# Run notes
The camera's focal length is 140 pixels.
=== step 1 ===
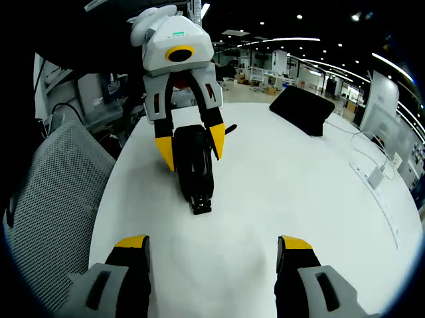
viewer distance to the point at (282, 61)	345 centimetres.
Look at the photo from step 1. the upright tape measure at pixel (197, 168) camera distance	16 centimetres.
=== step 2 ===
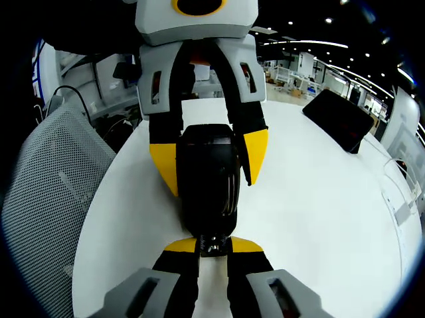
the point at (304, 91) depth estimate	285 centimetres.
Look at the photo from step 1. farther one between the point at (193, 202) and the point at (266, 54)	The point at (266, 54).
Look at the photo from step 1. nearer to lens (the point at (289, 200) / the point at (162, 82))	The point at (162, 82).
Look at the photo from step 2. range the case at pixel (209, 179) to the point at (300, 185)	14 centimetres.
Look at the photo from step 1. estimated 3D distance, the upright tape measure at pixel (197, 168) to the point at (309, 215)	17 centimetres.
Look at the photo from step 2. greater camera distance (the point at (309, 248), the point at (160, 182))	The point at (160, 182).
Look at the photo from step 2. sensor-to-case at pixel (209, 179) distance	9 centimetres.
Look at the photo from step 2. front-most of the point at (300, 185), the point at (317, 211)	The point at (317, 211).
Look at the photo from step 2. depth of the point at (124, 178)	19 centimetres.
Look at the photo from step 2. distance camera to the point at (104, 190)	17 centimetres.
